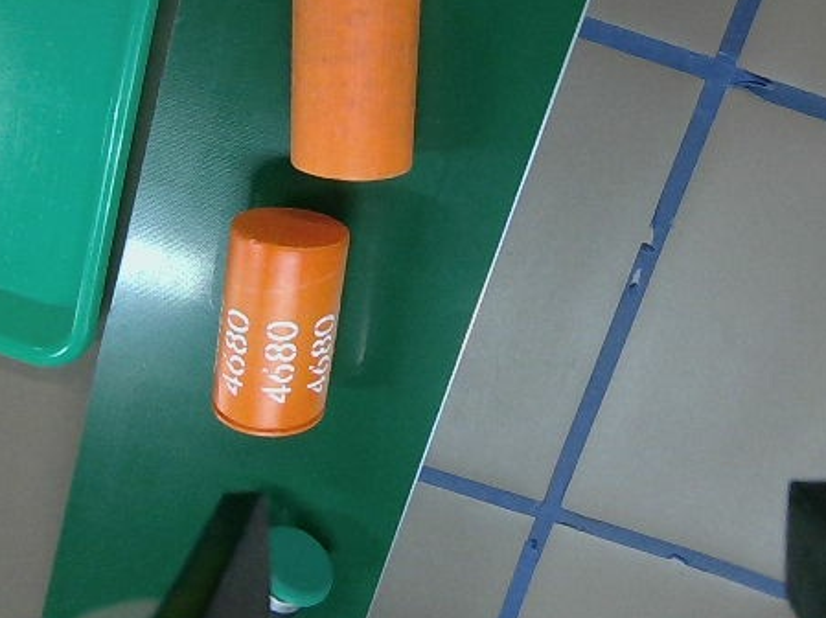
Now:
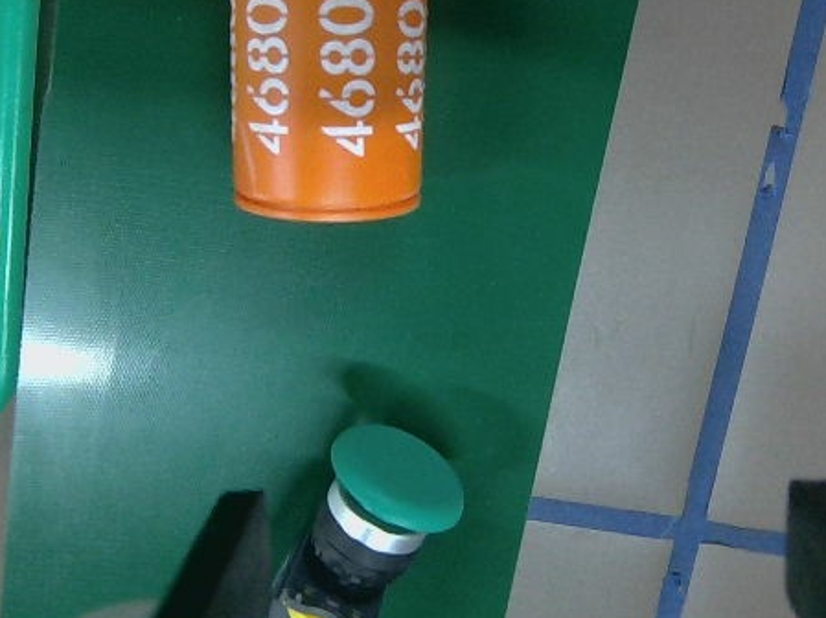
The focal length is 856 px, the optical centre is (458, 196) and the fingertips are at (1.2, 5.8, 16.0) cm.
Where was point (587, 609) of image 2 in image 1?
[468, 554]
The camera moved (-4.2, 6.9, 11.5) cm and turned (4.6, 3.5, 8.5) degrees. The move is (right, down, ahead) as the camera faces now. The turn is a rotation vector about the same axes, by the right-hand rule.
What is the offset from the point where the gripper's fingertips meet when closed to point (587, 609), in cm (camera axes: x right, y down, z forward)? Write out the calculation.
In image 1: (468, 554)
Lens distortion: small
Corrected for the turn = (468, 554) rotated by (-4.6, -3.5, -8.5) degrees = (475, 635)
Disparity in x = 475 − 587 = -112 px
Pixels from centre = 475 − 458 = 17 px
Depth = (focal length × move right − pixels from centre × move ahead) ÷ disparity = (856 × (-4.2) − 17 × 11.5) ÷ (-112) = (-3595.2 − 195.5) ÷ (-112) = -3790.7 ÷ (-112) = 33.8 cm
Right of the camera = (x − centre x) × depth ÷ focal length = (587 − 458) × 33.8 ÷ 856 = 5.1 cm
Down from the camera = (y − centre y) × depth ÷ focal length = (609 − 196) × 33.8 ÷ 856 = 16.3 cm
Offset = (right, down, depth) − fingertips = (5.1, 16.3, 33.8) − (1.2, 5.8, 16.0) = (3.9, 10.5, 17.8) cm
Between the fingers? no
